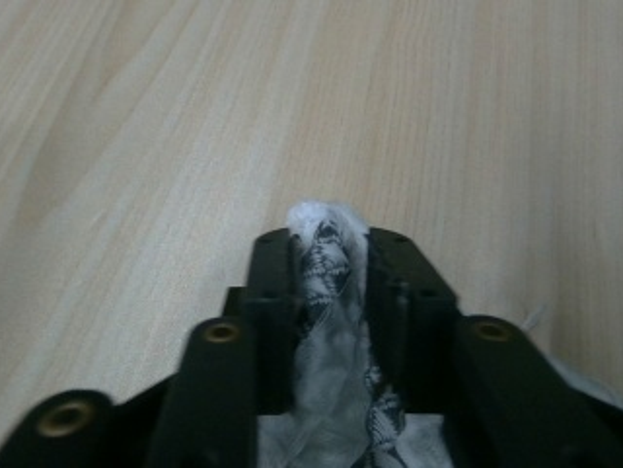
Would the cloth at column 326, row 258 be farther from the viewpoint than the spot at pixel column 201, row 221? Return a boolean.

false

Would the spot at pixel column 285, row 334 be farther from the viewpoint than the spot at pixel column 74, row 73? Return a boolean.

false

Would the spot at pixel column 407, row 127 be farther from the viewpoint than the spot at pixel column 63, row 236? Return a boolean.

true

Would the spot at pixel column 322, row 125 be farther from the viewpoint than the spot at pixel column 559, row 28? Return a boolean.

false

How far apart are the cloth at column 326, row 258 and the spot at pixel column 407, row 127 in real space, point to point in millimetres? Number only.

65

Please estimate how far the spot at pixel column 559, row 28 lies from the spot at pixel column 201, row 221. (in millimetres) Number only.

147

